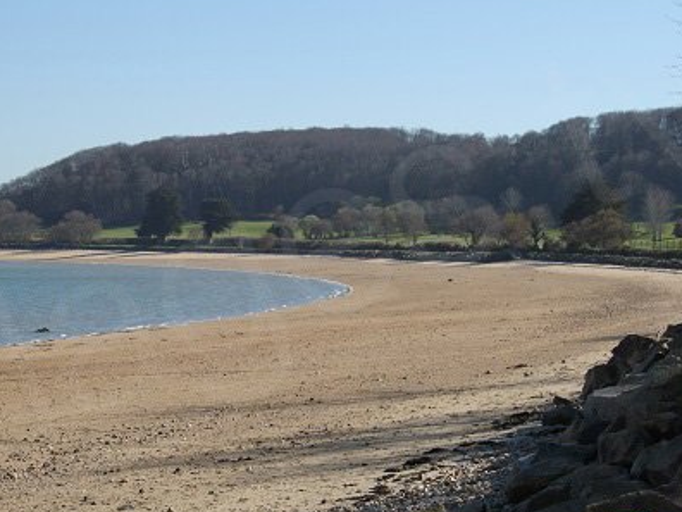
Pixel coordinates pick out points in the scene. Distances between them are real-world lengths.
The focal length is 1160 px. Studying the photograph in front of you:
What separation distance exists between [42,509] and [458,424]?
5.39 m

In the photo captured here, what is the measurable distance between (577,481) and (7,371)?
64.9ft

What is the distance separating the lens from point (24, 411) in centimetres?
1893

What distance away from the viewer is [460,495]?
9.61 m

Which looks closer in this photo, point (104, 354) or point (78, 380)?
point (78, 380)

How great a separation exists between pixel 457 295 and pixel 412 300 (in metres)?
2.40

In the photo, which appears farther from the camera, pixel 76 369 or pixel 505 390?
pixel 76 369

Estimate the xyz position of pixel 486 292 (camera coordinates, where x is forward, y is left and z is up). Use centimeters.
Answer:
(4854, -610, -152)

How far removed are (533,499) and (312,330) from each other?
25.4m

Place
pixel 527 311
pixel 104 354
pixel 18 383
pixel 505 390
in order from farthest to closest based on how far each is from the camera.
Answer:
pixel 527 311
pixel 104 354
pixel 18 383
pixel 505 390

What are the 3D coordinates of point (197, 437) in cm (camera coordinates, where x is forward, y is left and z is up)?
(1532, 191, -241)

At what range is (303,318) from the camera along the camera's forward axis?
38804mm

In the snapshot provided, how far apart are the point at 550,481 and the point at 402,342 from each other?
1946 cm

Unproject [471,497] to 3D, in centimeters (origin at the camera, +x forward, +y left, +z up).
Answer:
(946, -106, -198)

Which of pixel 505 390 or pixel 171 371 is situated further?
pixel 171 371

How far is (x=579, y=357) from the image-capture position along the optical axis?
2194 cm

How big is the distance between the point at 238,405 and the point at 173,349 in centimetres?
1114

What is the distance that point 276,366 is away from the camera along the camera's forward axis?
24.0 m

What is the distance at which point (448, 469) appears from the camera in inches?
435

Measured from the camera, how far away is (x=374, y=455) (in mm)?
12716

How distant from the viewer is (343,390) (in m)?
19.4

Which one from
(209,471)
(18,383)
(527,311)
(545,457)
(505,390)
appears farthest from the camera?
(527,311)

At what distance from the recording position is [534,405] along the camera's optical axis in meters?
15.1
